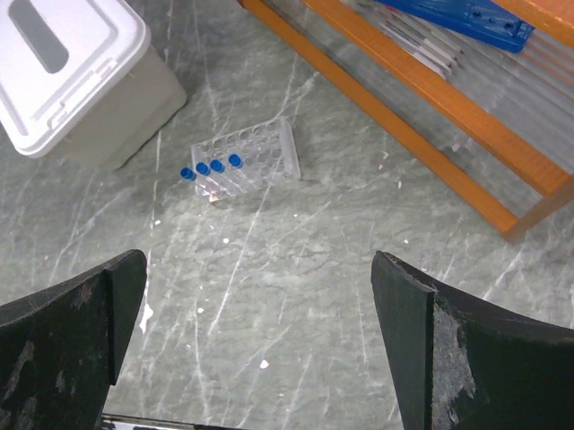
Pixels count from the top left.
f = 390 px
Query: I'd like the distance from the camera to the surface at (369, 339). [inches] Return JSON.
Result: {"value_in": 16.9}
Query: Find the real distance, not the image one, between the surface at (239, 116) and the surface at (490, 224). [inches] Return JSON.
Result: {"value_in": 13.5}
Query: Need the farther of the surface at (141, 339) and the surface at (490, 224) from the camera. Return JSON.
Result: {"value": "surface at (141, 339)"}
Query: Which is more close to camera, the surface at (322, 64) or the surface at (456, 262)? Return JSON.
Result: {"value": "surface at (456, 262)"}
